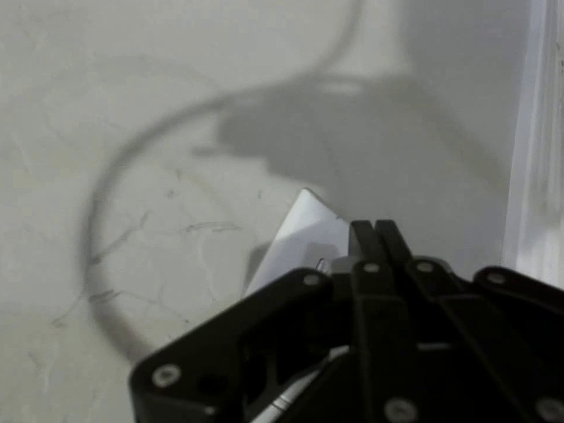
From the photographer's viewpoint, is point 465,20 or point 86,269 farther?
point 465,20

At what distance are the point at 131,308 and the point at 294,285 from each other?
72mm

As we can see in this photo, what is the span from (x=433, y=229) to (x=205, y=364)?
0.666 ft

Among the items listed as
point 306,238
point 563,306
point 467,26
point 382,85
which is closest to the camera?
point 563,306

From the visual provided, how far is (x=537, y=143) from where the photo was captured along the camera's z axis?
360 millimetres

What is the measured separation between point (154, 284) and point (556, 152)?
0.374 metres

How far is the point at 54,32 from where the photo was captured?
0.601ft

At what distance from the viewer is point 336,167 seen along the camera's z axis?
237mm

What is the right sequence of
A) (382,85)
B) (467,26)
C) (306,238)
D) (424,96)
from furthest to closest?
(467,26) → (424,96) → (382,85) → (306,238)

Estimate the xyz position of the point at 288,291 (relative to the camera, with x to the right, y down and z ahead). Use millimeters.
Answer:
(2, 21, 114)

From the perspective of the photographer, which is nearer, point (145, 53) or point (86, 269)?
point (86, 269)

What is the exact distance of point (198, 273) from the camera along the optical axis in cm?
17.4

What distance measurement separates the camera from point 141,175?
17.8 centimetres

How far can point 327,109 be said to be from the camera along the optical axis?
0.826 ft

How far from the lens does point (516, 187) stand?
32.7cm

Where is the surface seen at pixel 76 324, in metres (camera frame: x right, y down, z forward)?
(-0.069, 0.038, 0.147)

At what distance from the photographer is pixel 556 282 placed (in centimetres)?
30.2

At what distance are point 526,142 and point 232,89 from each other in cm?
26.9

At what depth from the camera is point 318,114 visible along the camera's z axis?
246mm

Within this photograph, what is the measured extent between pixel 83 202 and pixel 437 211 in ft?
0.665

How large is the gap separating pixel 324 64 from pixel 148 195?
0.480ft

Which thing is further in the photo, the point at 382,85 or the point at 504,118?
the point at 504,118

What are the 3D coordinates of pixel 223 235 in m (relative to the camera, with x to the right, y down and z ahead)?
(-0.025, 0.010, 0.187)
